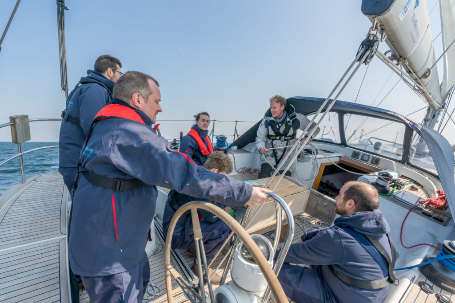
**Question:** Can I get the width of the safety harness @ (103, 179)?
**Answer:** 39cm

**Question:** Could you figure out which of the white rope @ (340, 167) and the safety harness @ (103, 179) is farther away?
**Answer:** the white rope

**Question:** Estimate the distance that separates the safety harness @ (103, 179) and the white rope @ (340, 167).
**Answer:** 272cm

